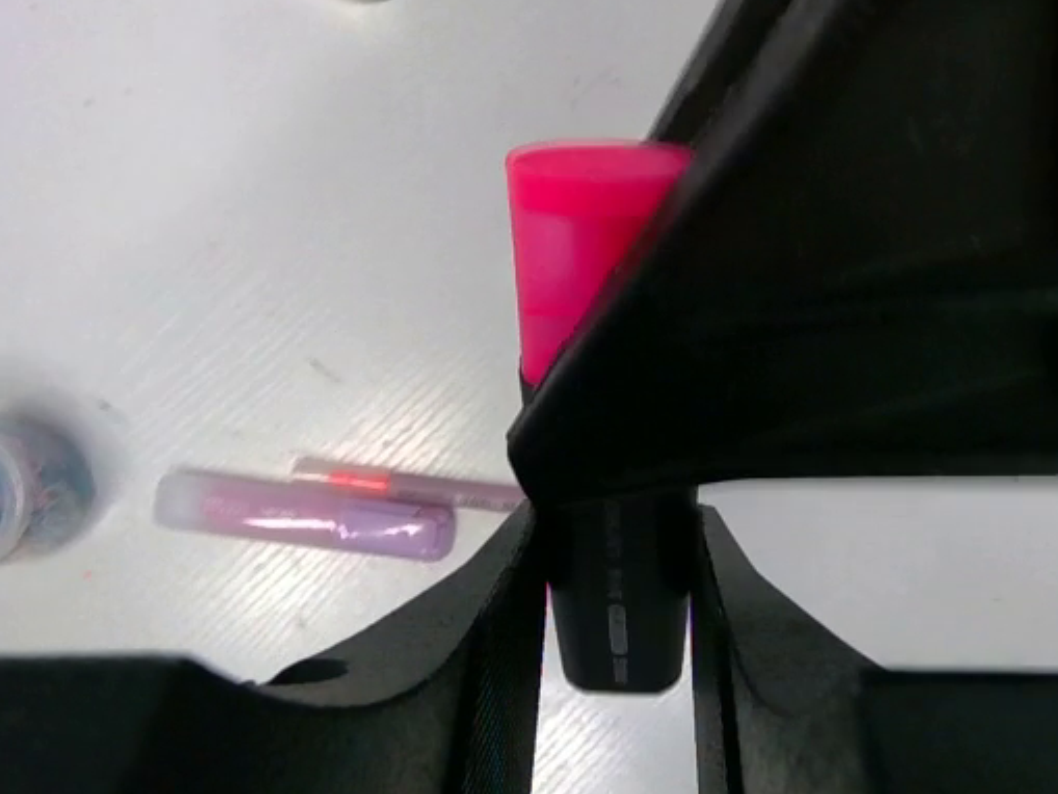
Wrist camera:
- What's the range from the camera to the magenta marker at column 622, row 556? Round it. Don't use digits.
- thirteen centimetres
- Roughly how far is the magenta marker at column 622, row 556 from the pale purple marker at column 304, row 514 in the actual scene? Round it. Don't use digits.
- twenty-five centimetres
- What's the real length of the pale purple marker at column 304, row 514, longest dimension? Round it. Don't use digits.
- twelve centimetres
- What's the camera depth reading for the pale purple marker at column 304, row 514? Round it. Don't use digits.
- thirty-four centimetres
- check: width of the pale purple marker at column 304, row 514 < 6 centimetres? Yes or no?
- yes
